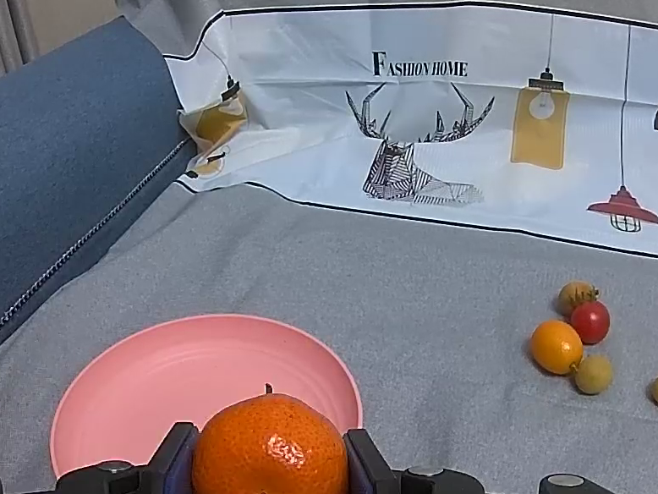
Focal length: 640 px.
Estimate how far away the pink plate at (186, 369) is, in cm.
42.3
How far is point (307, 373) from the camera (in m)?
0.427
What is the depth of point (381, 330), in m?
0.473
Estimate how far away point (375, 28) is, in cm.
66.9
